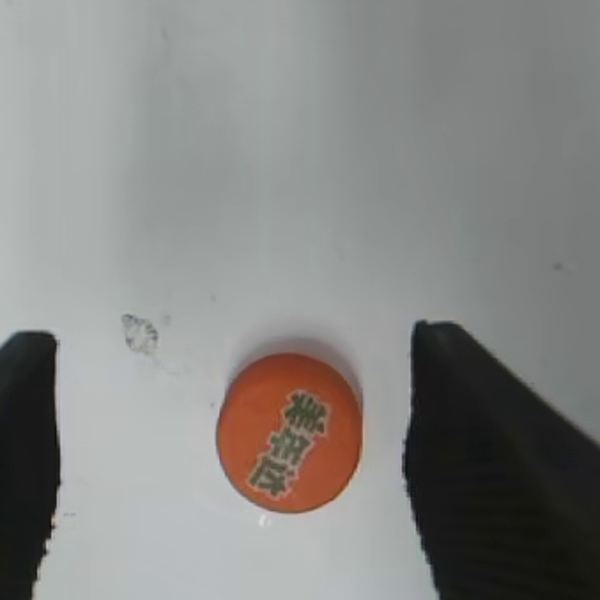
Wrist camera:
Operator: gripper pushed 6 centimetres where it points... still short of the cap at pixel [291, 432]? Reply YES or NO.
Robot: NO
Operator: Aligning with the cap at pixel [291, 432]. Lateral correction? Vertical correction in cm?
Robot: Centering the claw on the cap at pixel [291, 432] means moving it 1.1 centimetres right and 3.3 centimetres down.
